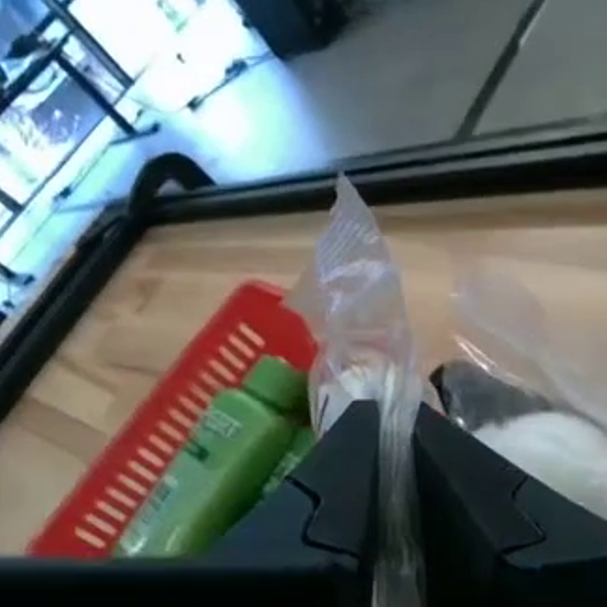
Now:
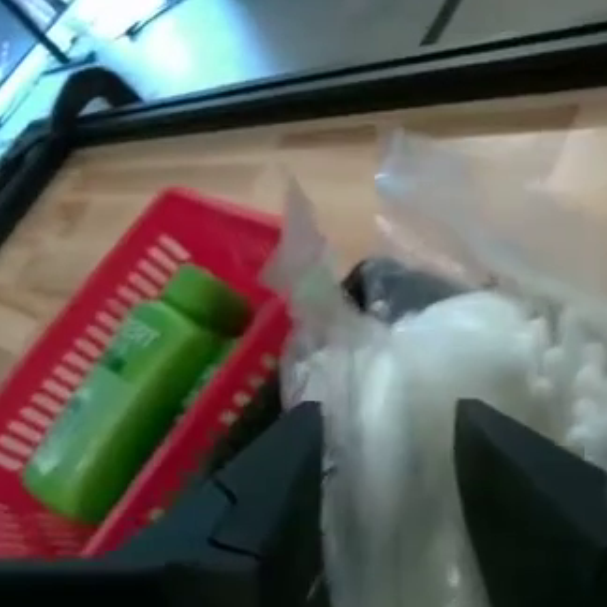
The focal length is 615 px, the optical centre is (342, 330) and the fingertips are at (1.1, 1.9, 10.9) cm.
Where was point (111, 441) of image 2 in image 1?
[196, 527]
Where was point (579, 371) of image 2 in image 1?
out of view
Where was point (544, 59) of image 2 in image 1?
[599, 159]
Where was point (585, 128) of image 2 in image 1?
out of view
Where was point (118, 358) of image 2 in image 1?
[202, 447]
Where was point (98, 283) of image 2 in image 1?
[181, 370]
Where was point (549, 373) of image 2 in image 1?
out of view
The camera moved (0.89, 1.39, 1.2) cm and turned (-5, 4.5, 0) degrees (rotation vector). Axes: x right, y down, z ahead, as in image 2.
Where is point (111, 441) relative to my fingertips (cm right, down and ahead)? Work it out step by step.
Same point in image 1: (196, 527)
Lens distortion: small
Without the rotation = (196, 527) rotated by (5, -4.5, 0) degrees = (148, 473)
Disparity in x = 148 - 111 = 37 px
Pixels from centre = 148 - 342 = -194 px
Depth = (focal length · move right - pixels from centre · move ahead) / disparity = (615 · 0.89 - (-194) · 1.2) / 37 = (547.35 - (-232.8)) / 37 = 780.15 / 37 = 21.1 cm
Right of the camera = (x - centre x) · depth / focal length = (111 - 342) · 21.1 / 615 = -7.9 cm
Down from the camera = (y - centre y) · depth / focal length = (441 - 330) · 21.1 / 615 = 3.8 cm
Offset = (right, down, depth) - fingertips = (-7.9, 3.8, 21.1) - (1.1, 1.9, 10.9) = (-9.0, 1.9, 10.2) cm
If I closed now, would that point be between the fingertips? no
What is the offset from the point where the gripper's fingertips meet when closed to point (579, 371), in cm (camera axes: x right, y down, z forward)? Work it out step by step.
Same point in image 1: out of view, so can't triangulate
Depth ≈ 10.6 cm
Right of the camera = (x - centre x) · depth / focal length = (579 - 342) · 10.6 / 615 = 4.1 cm
Down from the camera = (y - centre y) · depth / focal length = (371 - 330) · 10.6 / 615 = 0.7 cm
Offset = (right, down, depth) - fingertips = (4.1, 0.7, 10.6) - (1.1, 1.9, 10.9) = (3.0, -1.2, -0.3) cm
If I closed now, would that point be between the fingertips? maybe
